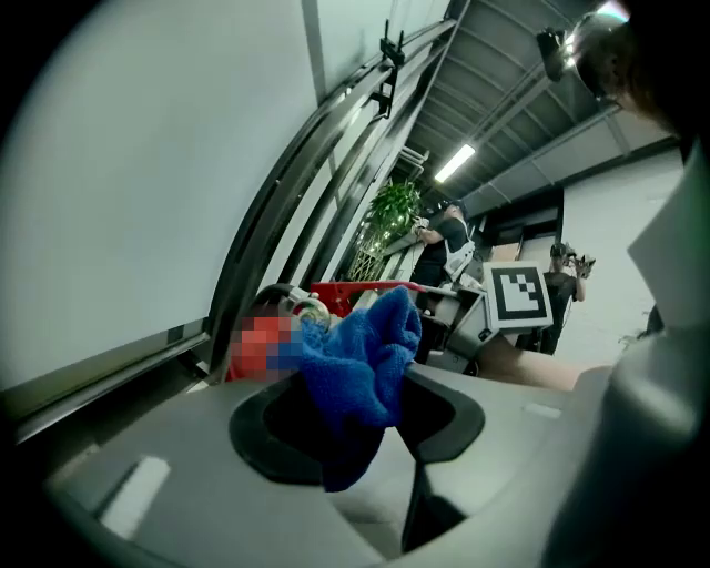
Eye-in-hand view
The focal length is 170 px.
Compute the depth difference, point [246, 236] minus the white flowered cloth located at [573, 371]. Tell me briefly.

I don't see a white flowered cloth.

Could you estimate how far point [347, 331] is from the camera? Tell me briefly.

Relative to the camera, point [347, 331] sits at a depth of 3.9 inches.

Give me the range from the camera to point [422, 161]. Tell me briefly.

From where the picture was taken, point [422, 161] is about 102.5 inches away.

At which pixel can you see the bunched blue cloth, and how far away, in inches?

[372, 348], 3.7 inches

